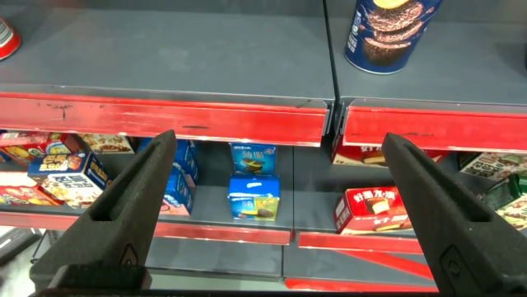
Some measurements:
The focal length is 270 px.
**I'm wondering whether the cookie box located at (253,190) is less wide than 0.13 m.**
Yep

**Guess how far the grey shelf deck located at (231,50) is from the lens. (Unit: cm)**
Approx. 30.8 cm

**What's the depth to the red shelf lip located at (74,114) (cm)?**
Approx. 27.5 cm

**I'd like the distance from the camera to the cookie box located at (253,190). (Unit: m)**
Approx. 0.516 m

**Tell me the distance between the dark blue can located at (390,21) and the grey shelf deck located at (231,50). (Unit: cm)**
Approx. 16.7 cm

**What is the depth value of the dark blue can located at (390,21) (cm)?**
Approx. 26.0 cm

